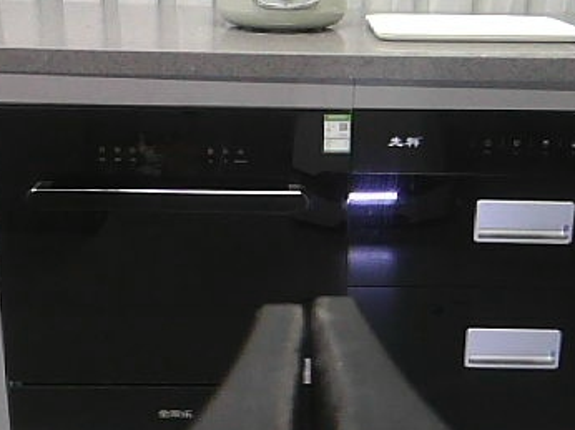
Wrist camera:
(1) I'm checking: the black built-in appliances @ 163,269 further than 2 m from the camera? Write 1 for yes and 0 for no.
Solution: 0
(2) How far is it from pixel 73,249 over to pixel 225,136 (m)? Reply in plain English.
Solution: Straight line: 0.32 m.
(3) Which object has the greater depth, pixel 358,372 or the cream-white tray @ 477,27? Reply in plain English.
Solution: The cream-white tray @ 477,27 is further away.
